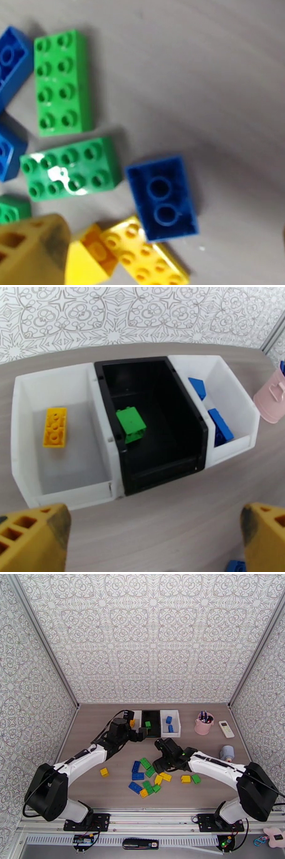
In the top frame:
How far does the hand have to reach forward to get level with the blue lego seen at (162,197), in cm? around 4.0 cm
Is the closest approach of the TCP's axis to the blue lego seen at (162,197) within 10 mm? no
